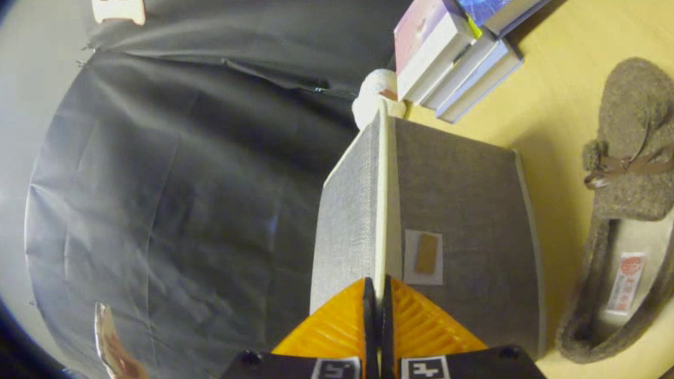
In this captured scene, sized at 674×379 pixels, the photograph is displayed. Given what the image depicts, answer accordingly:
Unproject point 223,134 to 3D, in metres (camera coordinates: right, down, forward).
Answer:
(-0.373, -0.197, 0.844)

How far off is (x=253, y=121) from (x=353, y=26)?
47.2 cm

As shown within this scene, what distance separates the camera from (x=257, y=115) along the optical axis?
89.4 centimetres

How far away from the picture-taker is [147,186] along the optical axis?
2.379 feet

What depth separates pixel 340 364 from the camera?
6.7 centimetres

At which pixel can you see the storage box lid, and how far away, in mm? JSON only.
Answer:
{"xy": [383, 197], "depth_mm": 166}

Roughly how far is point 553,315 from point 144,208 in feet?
3.07

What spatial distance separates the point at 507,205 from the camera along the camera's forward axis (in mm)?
210

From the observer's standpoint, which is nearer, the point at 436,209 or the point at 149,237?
the point at 436,209

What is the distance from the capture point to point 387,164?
0.584ft

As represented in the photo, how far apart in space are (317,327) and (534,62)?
1.174 feet

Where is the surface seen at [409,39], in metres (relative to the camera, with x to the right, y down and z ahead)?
(0.111, -0.283, 0.390)

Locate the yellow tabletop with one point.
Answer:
[622, 17]

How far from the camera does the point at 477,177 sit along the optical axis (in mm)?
212

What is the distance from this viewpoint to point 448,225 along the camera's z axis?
0.18 meters

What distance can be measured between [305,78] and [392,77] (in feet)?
1.50

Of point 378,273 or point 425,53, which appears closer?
point 378,273

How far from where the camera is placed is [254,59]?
871 millimetres

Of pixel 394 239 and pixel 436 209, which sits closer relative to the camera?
pixel 394 239
